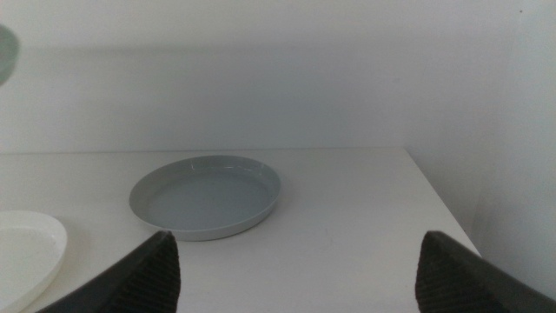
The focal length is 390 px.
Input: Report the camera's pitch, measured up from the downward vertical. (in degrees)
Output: 66 deg
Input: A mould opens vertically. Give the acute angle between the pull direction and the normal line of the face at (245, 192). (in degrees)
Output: 1 deg
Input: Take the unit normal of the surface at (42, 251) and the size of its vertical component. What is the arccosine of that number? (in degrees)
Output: 1 deg
